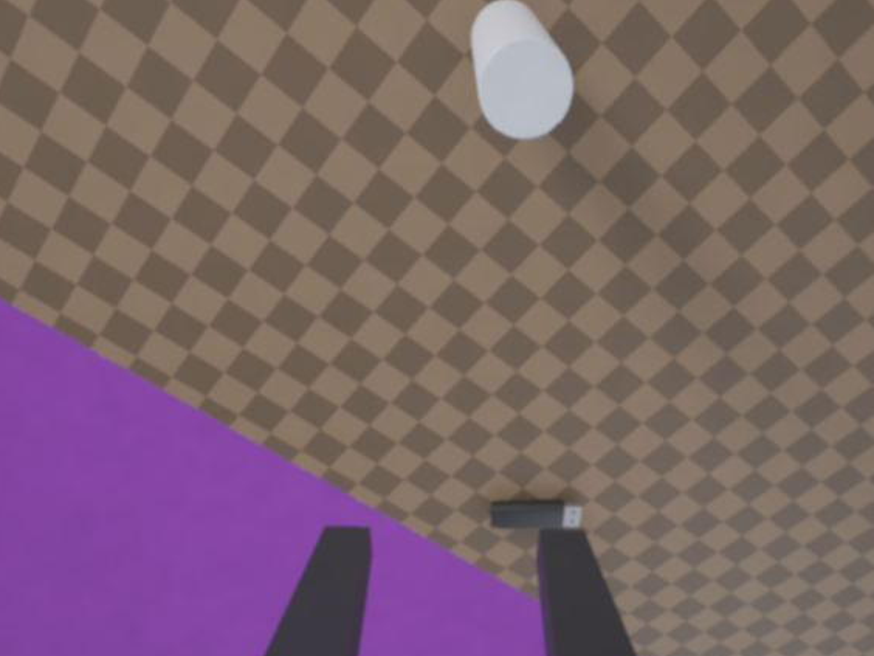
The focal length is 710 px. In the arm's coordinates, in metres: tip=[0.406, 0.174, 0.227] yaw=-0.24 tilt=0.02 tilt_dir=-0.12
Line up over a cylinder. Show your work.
Cylinder: pixel (519, 72)
Going straight down, the gripper lands at: (453, 167)
Gap right in the picture ≈ 0.016 m
Gap up in the picture ≈ 0.047 m
Picture right, in the arm's axes = (cos(yaw), sin(yaw)) = (cos(-0.24), sin(-0.24)) = (0.971, -0.238)
Picture up, in the arm's axes = (-sin(yaw), cos(yaw)) = (0.238, 0.971)
Move = gap right * picture right + gap up * picture up = 0.016 * (0.971, -0.238) + 0.047 * (0.238, 0.971) = (0.027, 0.042) m
Goal = tip + move = (0.406, 0.174) + (0.027, 0.042) = (0.433, 0.216) m
Distance to move = sqrt(0.027^2 + 0.042^2) = 0.050 m
Lined up to begin with (within 0.02 m)? 0.050 >= 0.02, so no
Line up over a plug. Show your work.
Plug: pixel (535, 514)
Going straight down, the gripper lands at: (453, 167)
Gap right in the picture ≈ 0.044 m
Gap up in the picture ≈ -0.170 m
Picture right, in the arm's axes = (cos(yaw), sin(yaw)) = (cos(-0.24), sin(-0.24)) = (0.971, -0.238)
Picture up, in the arm's axes = (-sin(yaw), cos(yaw)) = (0.238, 0.971)
Move = gap right * picture right + gap up * picture up = 0.044 * (0.971, -0.238) + (-0.170) * (0.238, 0.971) = (0.002, -0.176) m
Goal = tip + move = (0.406, 0.174) + (0.002, -0.176) = (0.408, -0.002) m
Distance to move = sqrt(0.002^2 + (-0.176)^2) = 0.176 m
Lined up to begin with (within 0.02 m)? 0.176 >= 0.02, so no
